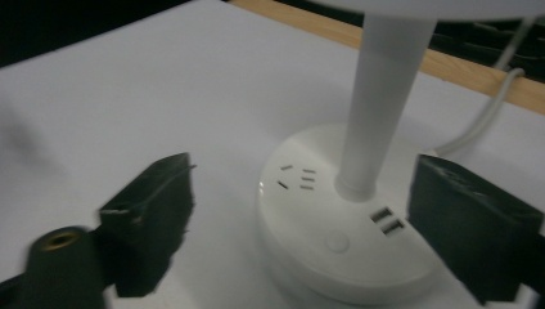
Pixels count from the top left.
Let me check the distance from the button at pixel 336,243 to the spot at pixel 454,108. Measure in millimetres. Number only.
Answer:
195
The spot at pixel 85,34 or the button at pixel 336,243, which one's closer?
Answer:
button at pixel 336,243
Find the distance between the spot at pixel 14,263 and the stem at pixel 378,97. Measure in millimetres. Number only.
Answer:
228
What distance is the spot at pixel 14,263 from the camera at? Measure in millimetres. Number only.
Answer:
171
In the actual world, the spot at pixel 411,37 is how far from the spot at pixel 316,188? Measure in millimetres. Number only.
Answer:
95
Can you tell how far the stem at pixel 378,97 is from the camera? Measure in millimetres. Number only.
Answer:
111
Can you measure the spot at pixel 85,34 to the spot at pixel 62,27? Measure in millimetres. Number only.
Answer:
53
